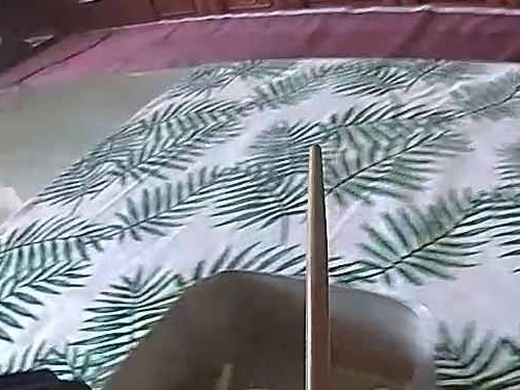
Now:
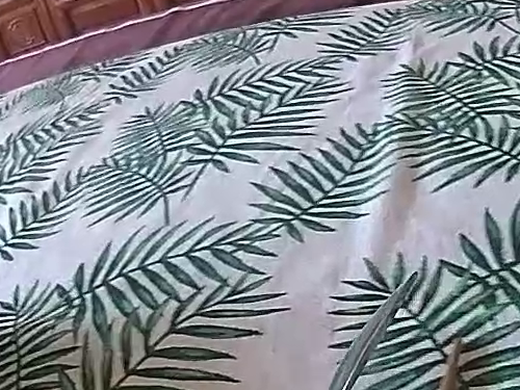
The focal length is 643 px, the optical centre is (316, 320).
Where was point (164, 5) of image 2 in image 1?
[411, 0]
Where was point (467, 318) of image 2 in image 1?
out of view
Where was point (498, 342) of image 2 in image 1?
out of view
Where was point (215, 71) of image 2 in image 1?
out of view
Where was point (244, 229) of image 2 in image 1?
out of view
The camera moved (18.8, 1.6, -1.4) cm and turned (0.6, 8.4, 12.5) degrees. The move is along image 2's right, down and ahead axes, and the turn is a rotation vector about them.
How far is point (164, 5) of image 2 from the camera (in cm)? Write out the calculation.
Match in image 1: (411, 0)
Lens distortion: too large to triangulate
Depth by eye ≈ 118.6 cm
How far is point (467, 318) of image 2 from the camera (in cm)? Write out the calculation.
Match in image 1: out of view, so can't triangulate
Depth by eye ≈ 23.9 cm
